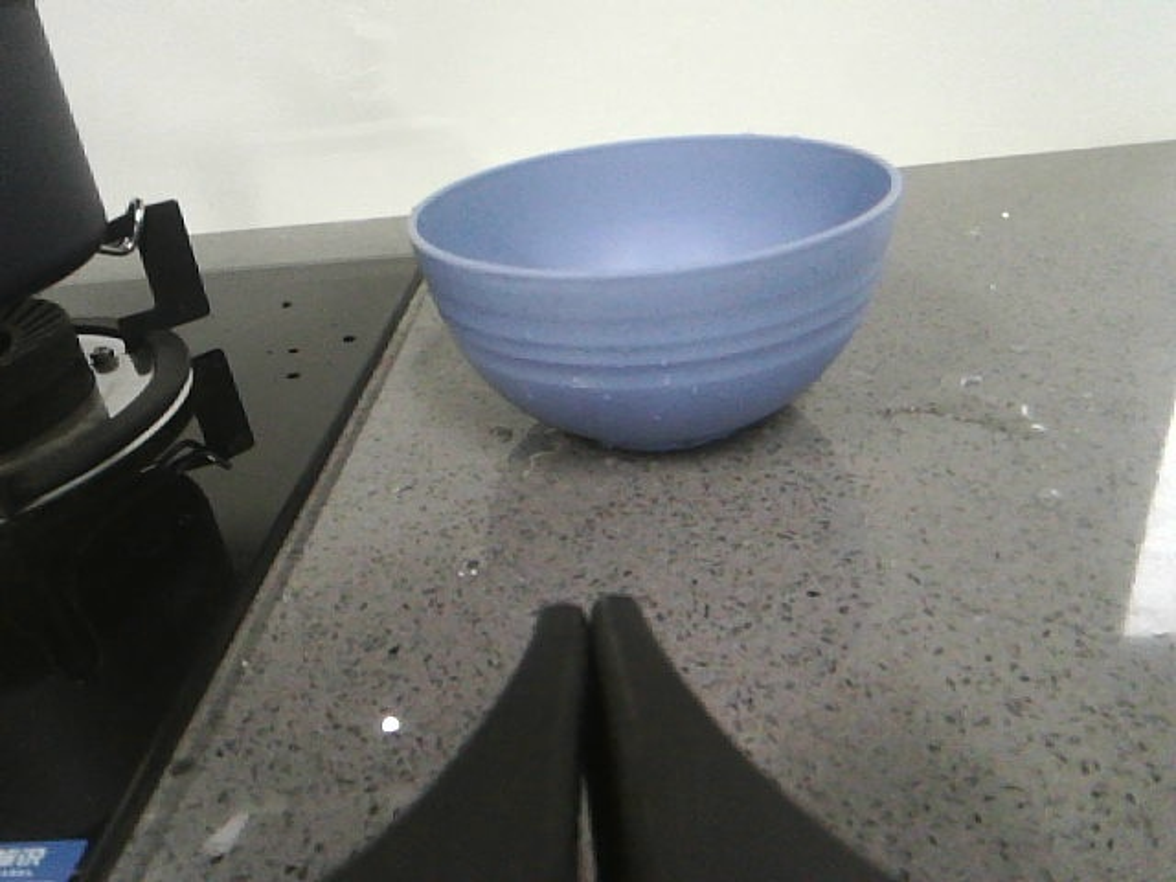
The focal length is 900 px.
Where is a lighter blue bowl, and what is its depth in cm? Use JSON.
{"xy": [651, 293], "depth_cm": 21.9}
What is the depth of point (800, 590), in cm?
22.4
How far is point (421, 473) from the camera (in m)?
0.29
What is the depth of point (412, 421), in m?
0.32
